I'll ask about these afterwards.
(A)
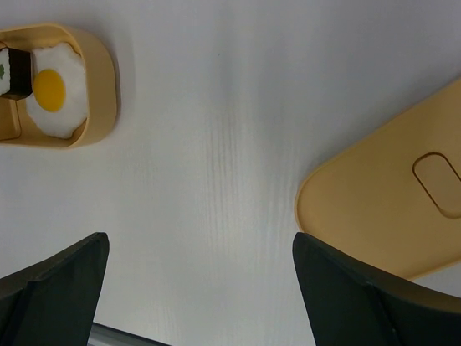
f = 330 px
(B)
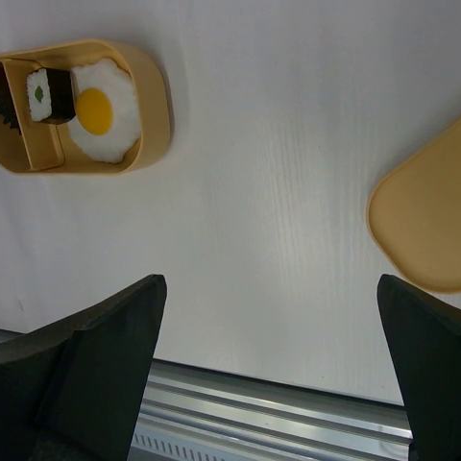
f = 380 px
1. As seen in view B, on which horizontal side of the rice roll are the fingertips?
right
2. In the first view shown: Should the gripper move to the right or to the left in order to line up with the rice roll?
left
